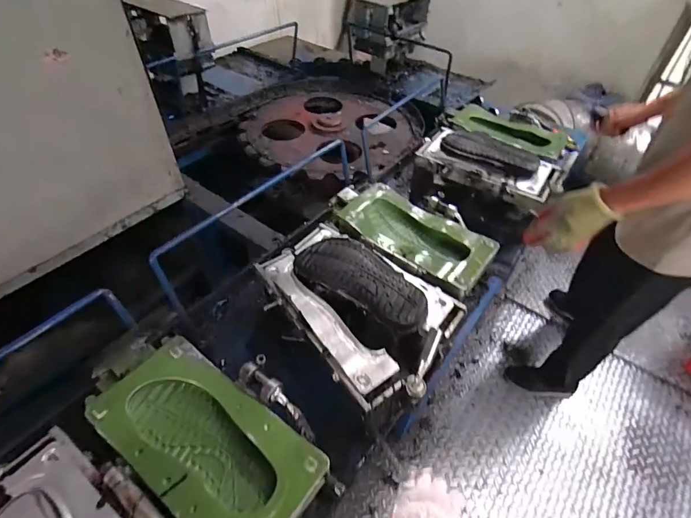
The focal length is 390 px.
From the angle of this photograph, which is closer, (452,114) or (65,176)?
(65,176)

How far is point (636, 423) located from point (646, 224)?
84.2cm

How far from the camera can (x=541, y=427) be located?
4.345ft

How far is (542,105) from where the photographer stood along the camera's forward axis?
77.33 inches

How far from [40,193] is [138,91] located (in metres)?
0.36

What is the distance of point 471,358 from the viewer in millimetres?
1506

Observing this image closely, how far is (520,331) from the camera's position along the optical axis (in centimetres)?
159.2

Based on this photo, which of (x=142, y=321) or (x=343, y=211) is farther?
(x=142, y=321)

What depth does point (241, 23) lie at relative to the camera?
2.24 metres

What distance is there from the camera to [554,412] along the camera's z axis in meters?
1.37

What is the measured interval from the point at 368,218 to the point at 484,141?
0.46 meters

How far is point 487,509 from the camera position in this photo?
1.16 m

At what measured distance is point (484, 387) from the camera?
1.43 m

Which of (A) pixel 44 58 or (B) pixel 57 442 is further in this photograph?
(A) pixel 44 58

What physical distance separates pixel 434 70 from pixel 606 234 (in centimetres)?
122.7

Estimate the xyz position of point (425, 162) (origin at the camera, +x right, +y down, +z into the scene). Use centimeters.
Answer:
(22.8, -27.3, 109.2)

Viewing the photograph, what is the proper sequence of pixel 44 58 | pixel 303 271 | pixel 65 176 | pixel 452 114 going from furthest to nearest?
1. pixel 452 114
2. pixel 65 176
3. pixel 44 58
4. pixel 303 271

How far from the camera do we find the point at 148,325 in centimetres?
130.6

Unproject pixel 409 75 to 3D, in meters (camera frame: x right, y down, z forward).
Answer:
(0.300, -0.856, 1.806)

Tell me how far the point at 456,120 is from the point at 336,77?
0.82 meters

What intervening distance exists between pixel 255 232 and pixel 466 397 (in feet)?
3.11

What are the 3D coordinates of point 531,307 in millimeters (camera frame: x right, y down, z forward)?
(814, 211, 1673)

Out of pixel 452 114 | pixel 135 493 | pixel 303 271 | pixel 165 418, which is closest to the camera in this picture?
pixel 135 493
